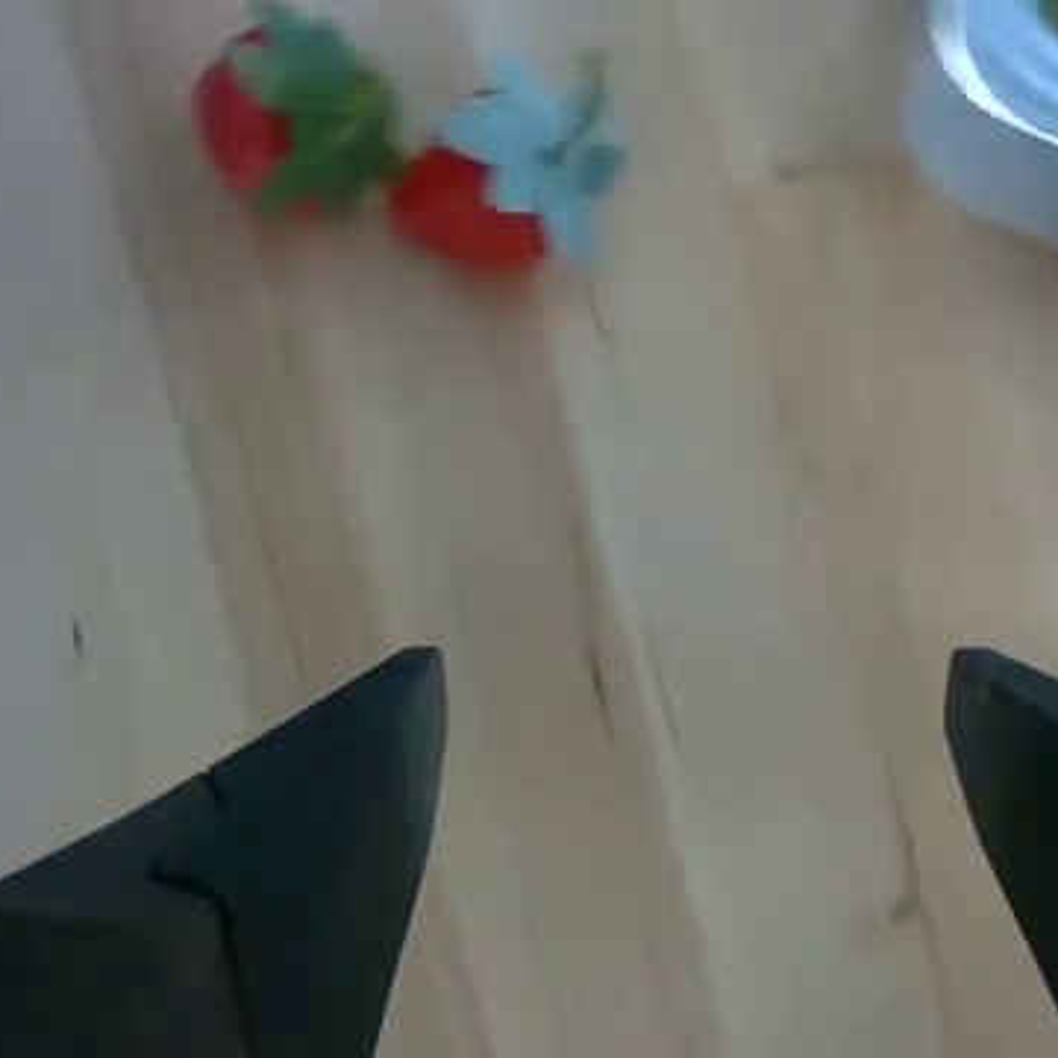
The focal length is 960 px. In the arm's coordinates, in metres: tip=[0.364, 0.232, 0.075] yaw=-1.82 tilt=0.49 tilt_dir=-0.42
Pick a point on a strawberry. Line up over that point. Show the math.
Strawberry: at (295, 101)
Going straight down, the gripper lands at: (652, 673)
Offset right in the image: about -0.066 m
Offset up in the image: about 0.097 m
Image right, in the arm's axes = (cos(yaw), sin(yaw)) = (cos(-1.82), sin(-1.82)) = (-0.247, -0.969)
Image up, in the arm's axes = (-sin(yaw), cos(yaw)) = (0.969, -0.247)
Move = offset right * image right + offset up * image up = -0.066 * (-0.247, -0.969) + 0.097 * (0.969, -0.247) = (0.110, 0.040) m
Goal = tip + move = (0.364, 0.232) + (0.110, 0.040) = (0.474, 0.272) m
Distance to move = sqrt(0.110^2 + 0.040^2) = 0.117 m
Lined up already (within 0.02 m)? 0.117 >= 0.02, so no
